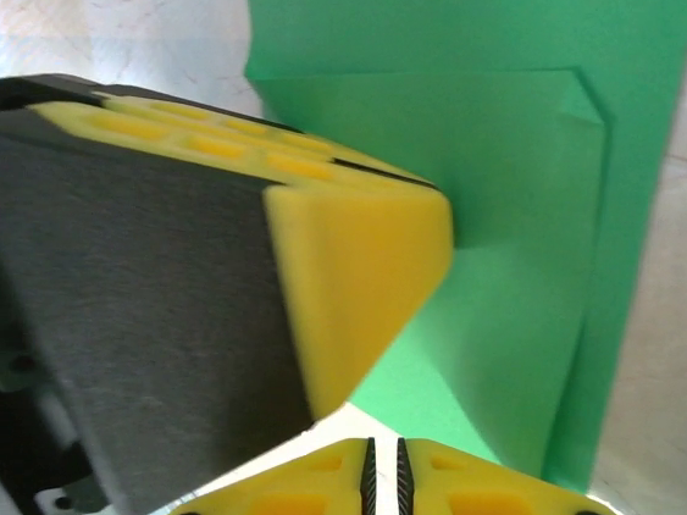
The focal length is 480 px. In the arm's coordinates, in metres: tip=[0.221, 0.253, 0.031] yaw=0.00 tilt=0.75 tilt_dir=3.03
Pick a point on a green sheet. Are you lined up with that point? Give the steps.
Green sheet: pixel (483, 77)
Where the gripper would land if lowered vertically: (453, 408)
Gap right in the picture ≈ 0.004 m
Gap up in the picture ≈ 0.069 m
Picture right, in the arm's axes = (cos(yaw), sin(yaw)) = (cos(0.00), sin(0.00)) = (1.000, 0.000)
Picture up, in the arm's axes = (-sin(yaw), cos(yaw)) = (0.000, 1.000)
Move = gap right × picture right + gap up × picture up = 0.004 × (1.000, 0.000) + 0.069 × (0.000, 1.000) = (0.004, 0.069) m
New position = tip + move = (0.221, 0.253) + (0.004, 0.069) = (0.225, 0.322) m
Length of the move = √(0.004² + 0.069²) = 0.069 m
Lined up (within 0.02 m)? 0.069 ≥ 0.02, so no
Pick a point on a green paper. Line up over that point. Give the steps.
Green paper: pixel (621, 36)
Where the gripper would land if lowered vertically: (453, 408)
Gap right in the picture ≈ 0.025 m
Gap up in the picture ≈ 0.073 m
Picture right, in the arm's axes = (cos(yaw), sin(yaw)) = (cos(0.00), sin(0.00)) = (1.000, 0.000)
Picture up, in the arm's axes = (-sin(yaw), cos(yaw)) = (0.000, 1.000)
Move = gap right × picture right + gap up × picture up = 0.025 × (1.000, 0.000) + 0.073 × (0.000, 1.000) = (0.025, 0.073) m
New position = tip + move = (0.221, 0.253) + (0.025, 0.073) = (0.246, 0.326) m
Length of the move = √(0.025² + 0.073²) = 0.077 m
Lined up already (within 0.02 m)? 0.077 ≥ 0.02, so no
